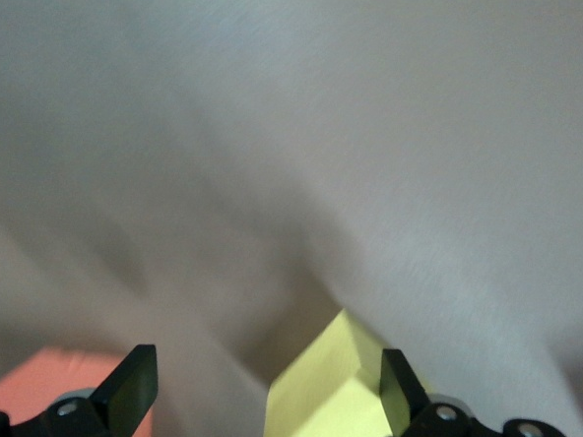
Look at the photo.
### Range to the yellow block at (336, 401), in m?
0.141 m from the camera.

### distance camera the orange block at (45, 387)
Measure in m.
It's roughly 0.185 m from the lens.

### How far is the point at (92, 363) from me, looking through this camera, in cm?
Estimated at 20.3 cm.

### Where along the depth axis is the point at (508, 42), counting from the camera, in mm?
It's roughly 178 mm from the lens.

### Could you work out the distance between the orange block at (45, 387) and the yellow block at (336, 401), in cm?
My estimate is 14.5 cm.

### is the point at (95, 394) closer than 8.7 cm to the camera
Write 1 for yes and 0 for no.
0

